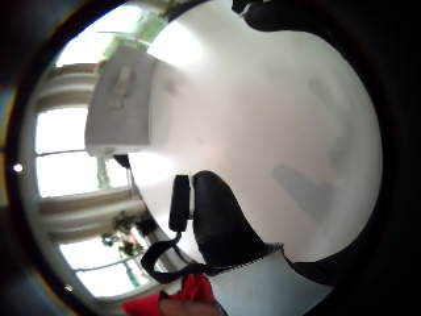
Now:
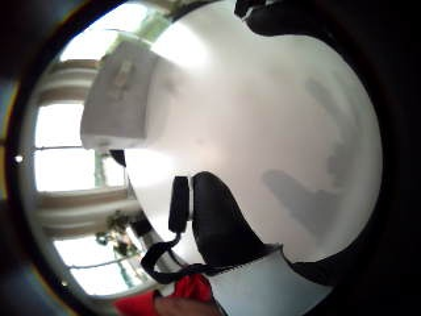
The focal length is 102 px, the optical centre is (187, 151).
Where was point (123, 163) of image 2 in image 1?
[125, 164]
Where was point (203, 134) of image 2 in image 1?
[205, 134]
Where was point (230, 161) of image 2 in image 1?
[233, 159]
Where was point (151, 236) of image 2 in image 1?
[157, 234]
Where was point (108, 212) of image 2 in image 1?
[113, 213]
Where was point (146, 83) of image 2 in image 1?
[146, 84]
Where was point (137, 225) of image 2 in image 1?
[142, 225]
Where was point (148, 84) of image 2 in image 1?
[147, 85]
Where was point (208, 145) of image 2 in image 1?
[210, 144]
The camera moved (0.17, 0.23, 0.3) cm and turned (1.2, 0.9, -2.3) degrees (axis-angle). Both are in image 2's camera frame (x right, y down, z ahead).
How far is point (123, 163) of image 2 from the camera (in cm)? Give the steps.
Same point in image 1: (125, 164)
Lens distortion: too large to triangulate
Depth by eye ≈ 65.8 cm
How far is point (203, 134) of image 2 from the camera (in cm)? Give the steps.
Same point in image 1: (205, 134)
Lens distortion: small
Corrected for the turn = (205, 134) rotated by (-1.2, -0.9, 2.3) degrees = (204, 137)
Disparity in y = 137 − 134 = 3 px, too small to triangulate
Depth by eye ≈ 11.4 cm
